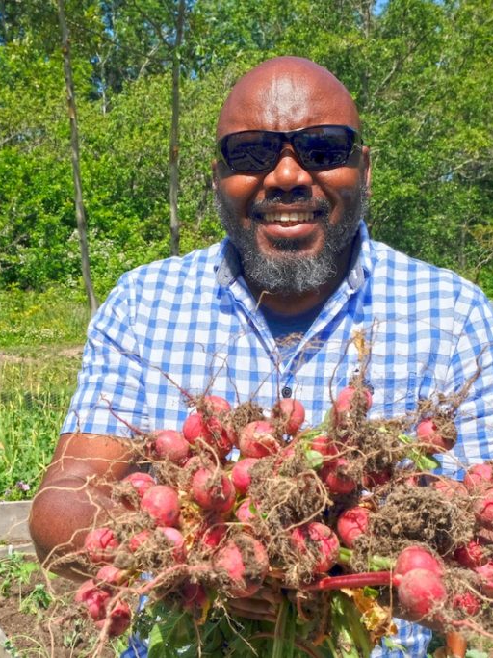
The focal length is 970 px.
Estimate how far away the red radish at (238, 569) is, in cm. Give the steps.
Edge pixels: (241, 533), (241, 598)
Actual size ≈ 8.8 cm
Size in pixels = 598 − 533 = 65 px
Distance from the camera = focal length × actual size / size in pixels = 970 × 8.8 / 65 = 131.3 cm
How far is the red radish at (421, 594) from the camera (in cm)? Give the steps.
Edge pixels: (421, 568), (421, 620)
Actual size ≈ 6.9 cm
Size in pixels = 620 − 568 = 52 px
Distance from the camera = focal length × actual size / size in pixels = 970 × 6.9 / 52 = 128.7 cm
